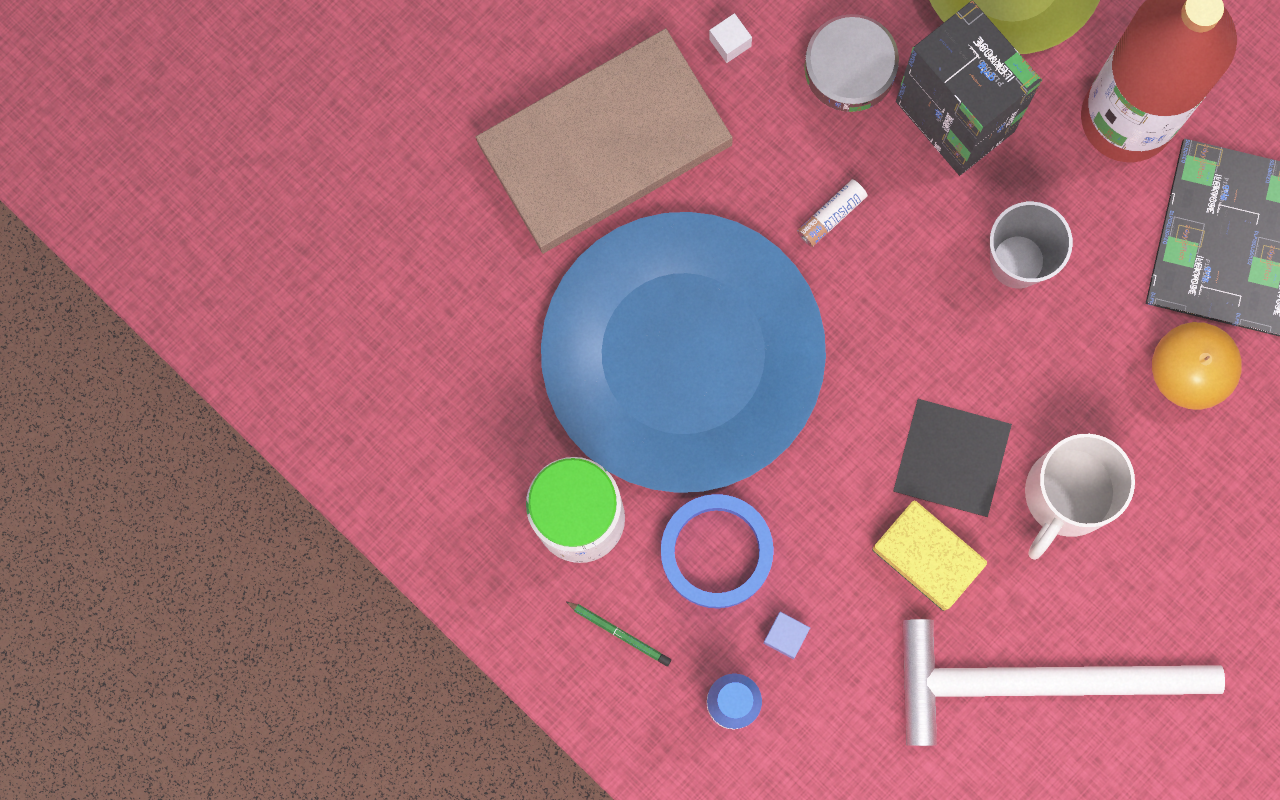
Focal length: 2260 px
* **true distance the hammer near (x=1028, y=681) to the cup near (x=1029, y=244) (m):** 0.40
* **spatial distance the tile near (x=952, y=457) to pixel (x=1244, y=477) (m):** 0.26
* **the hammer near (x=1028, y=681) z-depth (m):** 1.98
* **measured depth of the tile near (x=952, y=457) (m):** 2.04
